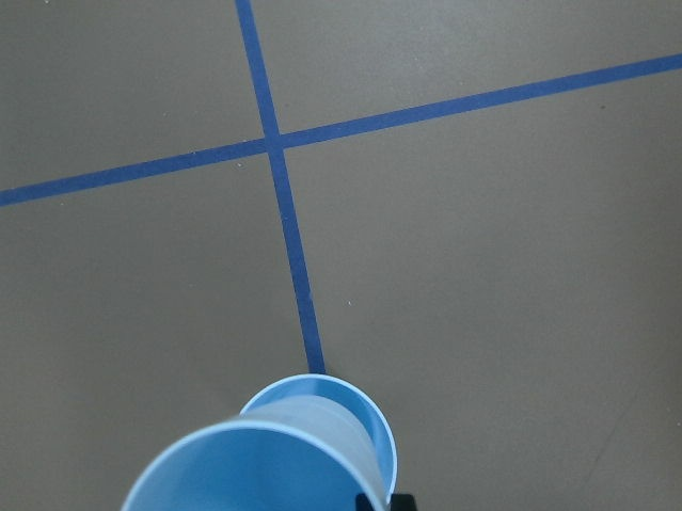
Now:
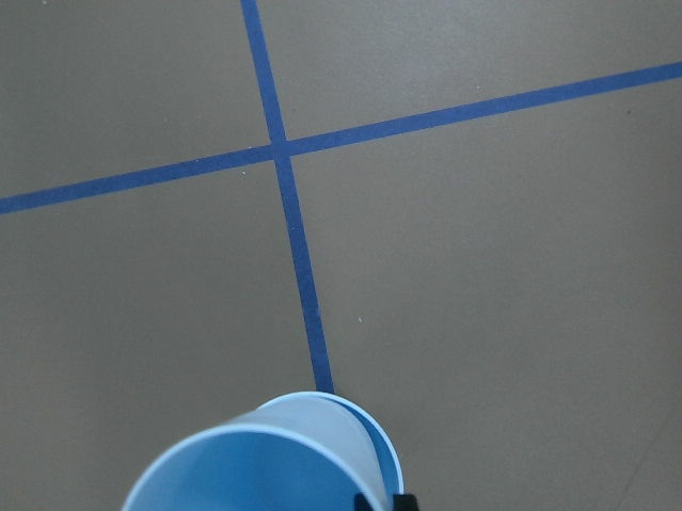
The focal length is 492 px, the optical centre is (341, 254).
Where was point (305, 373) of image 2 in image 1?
[298, 354]
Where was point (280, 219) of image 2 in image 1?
[274, 208]
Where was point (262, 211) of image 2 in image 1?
[256, 201]
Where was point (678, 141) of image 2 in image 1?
[648, 134]
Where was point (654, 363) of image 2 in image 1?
[625, 342]
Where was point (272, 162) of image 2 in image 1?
[266, 155]
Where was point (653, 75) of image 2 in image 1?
[626, 72]
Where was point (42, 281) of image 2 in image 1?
[47, 268]
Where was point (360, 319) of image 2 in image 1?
[350, 303]
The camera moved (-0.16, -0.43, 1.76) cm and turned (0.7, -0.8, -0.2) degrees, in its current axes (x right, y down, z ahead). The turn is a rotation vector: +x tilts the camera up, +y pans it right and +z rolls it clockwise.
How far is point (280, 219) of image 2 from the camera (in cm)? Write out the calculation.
In image 1: (274, 208)
Lens distortion: small
Without the rotation = (274, 208) rotated by (-0.7, 0.8, 0.2) degrees = (281, 214)
Disparity in y = 214 - 219 = -5 px, too small to triangulate
Estimated depth ≈ 30.0 cm
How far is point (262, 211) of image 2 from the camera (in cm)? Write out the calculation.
In image 1: (256, 201)
Lens distortion: small
Without the rotation = (256, 201) rotated by (-0.7, 0.8, 0.2) degrees = (263, 207)
Disparity in y = 207 - 211 = -4 px, too small to triangulate
Estimated depth ≈ 30.1 cm
